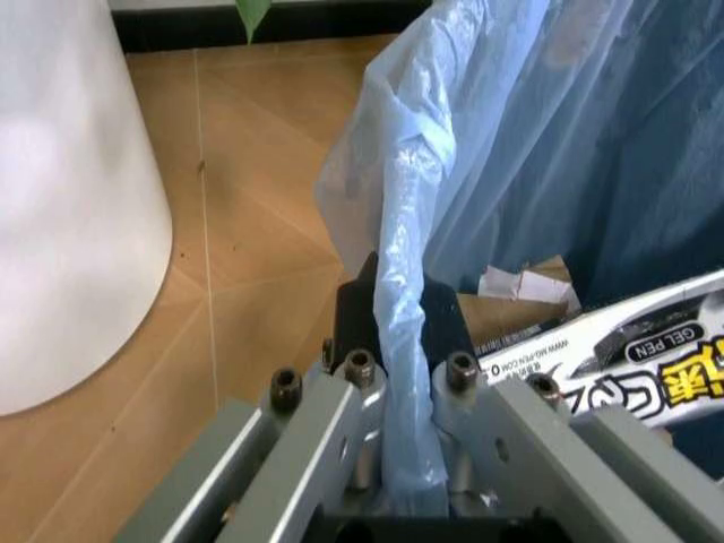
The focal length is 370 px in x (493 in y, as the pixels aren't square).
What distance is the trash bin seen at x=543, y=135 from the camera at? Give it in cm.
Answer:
About 17.4 cm
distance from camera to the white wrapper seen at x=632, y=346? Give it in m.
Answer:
About 0.137 m
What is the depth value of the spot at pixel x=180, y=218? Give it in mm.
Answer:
About 556 mm
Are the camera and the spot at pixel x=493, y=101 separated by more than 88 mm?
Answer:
Yep
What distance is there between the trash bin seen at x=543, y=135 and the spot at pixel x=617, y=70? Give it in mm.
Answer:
About 34 mm
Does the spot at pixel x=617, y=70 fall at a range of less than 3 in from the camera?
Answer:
Nope
